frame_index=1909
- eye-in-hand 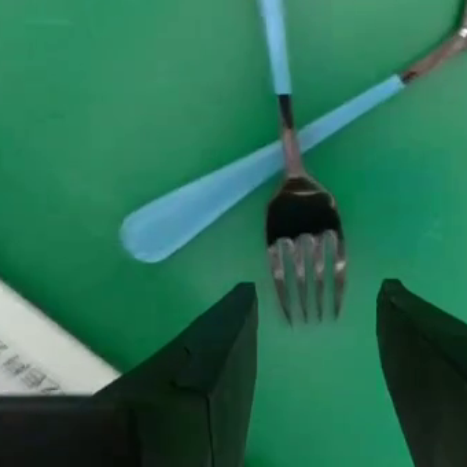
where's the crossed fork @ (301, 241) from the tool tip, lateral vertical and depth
Left: 0.0 in, up: 0.1 in and forward: 1.0 in.
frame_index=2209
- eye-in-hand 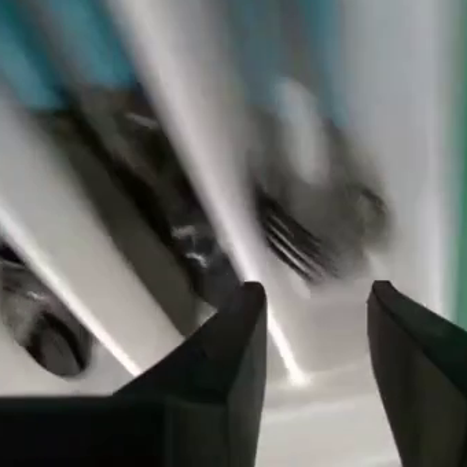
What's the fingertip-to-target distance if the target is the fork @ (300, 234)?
2.5 in.
